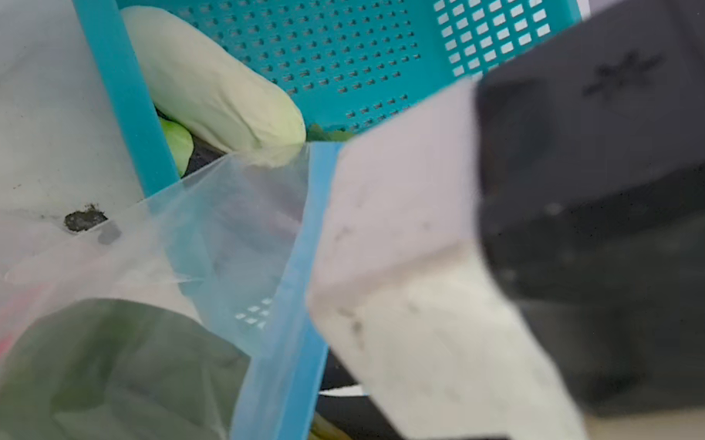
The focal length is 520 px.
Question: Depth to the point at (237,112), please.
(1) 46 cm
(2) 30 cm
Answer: (2)

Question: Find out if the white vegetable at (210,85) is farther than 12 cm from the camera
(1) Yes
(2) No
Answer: (1)

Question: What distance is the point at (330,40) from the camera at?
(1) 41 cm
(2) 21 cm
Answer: (1)

